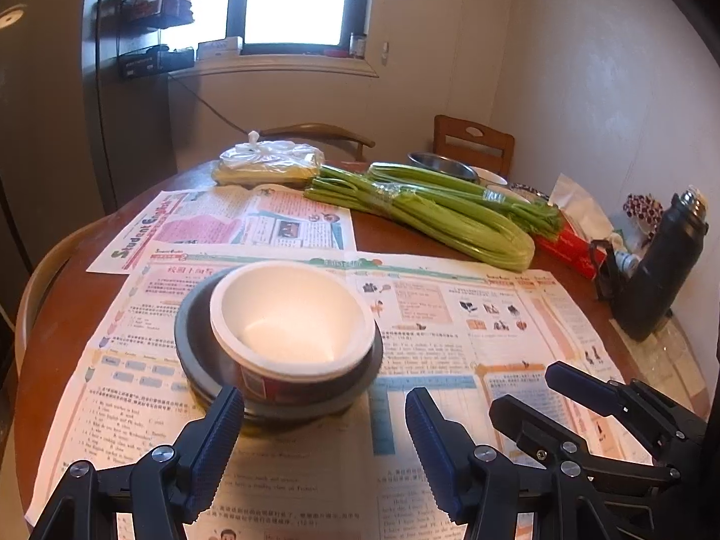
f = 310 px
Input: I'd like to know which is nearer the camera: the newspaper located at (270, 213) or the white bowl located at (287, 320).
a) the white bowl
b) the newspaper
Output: a
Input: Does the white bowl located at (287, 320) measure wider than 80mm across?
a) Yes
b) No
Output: a
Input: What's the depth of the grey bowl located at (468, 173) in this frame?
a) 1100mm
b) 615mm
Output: b
